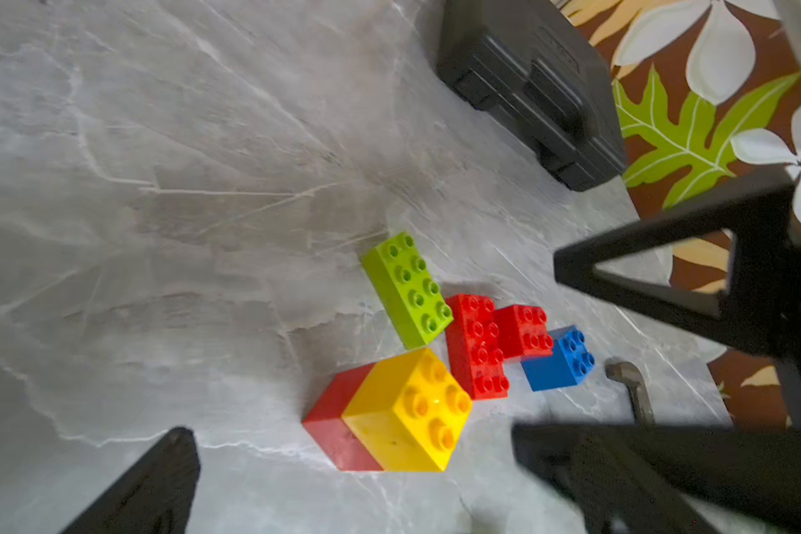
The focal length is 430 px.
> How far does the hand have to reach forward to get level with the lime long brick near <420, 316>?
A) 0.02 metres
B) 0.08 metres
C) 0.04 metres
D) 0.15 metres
D) 0.15 metres
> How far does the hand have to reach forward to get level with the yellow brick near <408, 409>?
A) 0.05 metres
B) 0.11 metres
A) 0.05 metres
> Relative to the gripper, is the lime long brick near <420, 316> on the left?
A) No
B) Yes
A) No
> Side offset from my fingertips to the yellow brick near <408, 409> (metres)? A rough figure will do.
right by 0.01 metres
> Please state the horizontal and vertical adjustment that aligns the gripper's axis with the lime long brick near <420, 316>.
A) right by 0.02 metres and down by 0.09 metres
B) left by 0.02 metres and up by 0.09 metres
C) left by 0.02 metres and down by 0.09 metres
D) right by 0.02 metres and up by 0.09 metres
A) right by 0.02 metres and down by 0.09 metres
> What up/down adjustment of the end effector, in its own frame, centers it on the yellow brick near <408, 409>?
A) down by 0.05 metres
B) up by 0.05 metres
A) down by 0.05 metres
